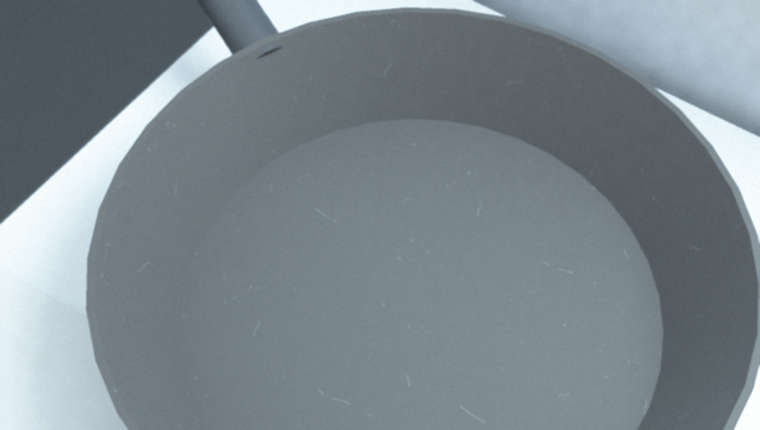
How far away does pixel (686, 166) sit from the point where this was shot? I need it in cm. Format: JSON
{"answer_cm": 41.8}

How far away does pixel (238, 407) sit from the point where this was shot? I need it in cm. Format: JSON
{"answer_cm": 39.4}

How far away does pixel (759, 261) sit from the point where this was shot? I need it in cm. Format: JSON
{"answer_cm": 38.2}

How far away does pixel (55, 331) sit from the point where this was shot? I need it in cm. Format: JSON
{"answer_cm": 41.6}

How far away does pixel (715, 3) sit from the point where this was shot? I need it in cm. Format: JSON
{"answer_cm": 44.4}

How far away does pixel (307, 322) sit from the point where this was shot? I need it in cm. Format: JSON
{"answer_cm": 41.4}

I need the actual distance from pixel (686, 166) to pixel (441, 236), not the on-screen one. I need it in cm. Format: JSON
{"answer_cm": 10.0}

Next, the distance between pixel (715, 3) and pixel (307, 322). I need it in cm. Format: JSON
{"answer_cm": 21.2}

